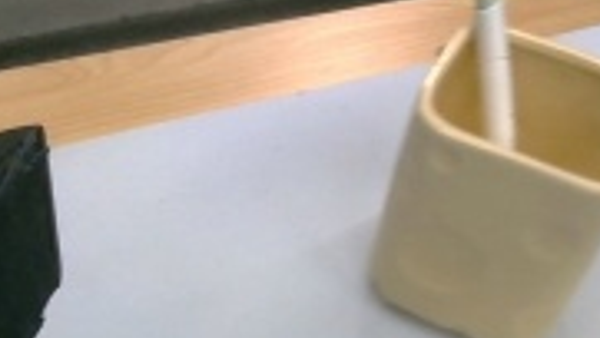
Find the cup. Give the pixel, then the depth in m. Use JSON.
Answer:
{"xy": [505, 210], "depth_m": 0.259}

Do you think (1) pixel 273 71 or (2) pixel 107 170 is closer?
(2) pixel 107 170

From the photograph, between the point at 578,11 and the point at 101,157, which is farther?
the point at 578,11

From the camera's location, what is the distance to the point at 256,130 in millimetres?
402

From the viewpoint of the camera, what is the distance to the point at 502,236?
0.268 m

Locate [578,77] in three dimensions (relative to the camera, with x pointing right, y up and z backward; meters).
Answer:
(0.116, 0.038, -0.297)

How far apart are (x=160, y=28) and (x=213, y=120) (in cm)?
115.8

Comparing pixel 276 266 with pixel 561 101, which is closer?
pixel 561 101

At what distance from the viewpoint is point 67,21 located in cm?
148.3

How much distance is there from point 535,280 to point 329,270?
100 mm

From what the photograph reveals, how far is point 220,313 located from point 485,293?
11.3cm

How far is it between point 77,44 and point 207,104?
1.079 metres

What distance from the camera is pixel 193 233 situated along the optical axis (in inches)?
13.65

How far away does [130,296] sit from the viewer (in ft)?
1.047

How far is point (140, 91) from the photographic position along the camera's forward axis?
44.1cm

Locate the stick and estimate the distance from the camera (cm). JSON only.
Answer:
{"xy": [495, 67], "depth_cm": 29.0}

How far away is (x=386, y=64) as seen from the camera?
49.1 centimetres

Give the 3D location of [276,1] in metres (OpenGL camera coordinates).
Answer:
(-0.053, 0.384, -1.622)

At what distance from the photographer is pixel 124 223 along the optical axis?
0.346 metres
